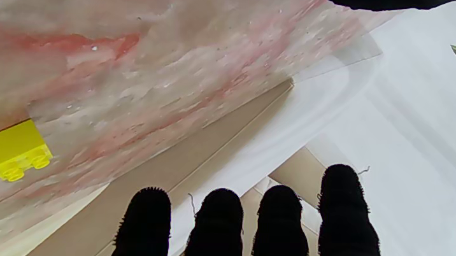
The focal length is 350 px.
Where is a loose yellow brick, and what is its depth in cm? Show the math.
Position in the image: (12, 149)
Opposite edges: (3, 129), (24, 172)
Size in the image = √((24 - 3)² + (172 - 129)²) = 48 px
True size ≈ 3.0 cm
Depth = focal length · true size / size in the image = 350 · 3.0 / 48 = 21.9 cm
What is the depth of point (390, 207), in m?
0.64
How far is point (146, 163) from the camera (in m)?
0.52
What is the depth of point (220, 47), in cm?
30.1
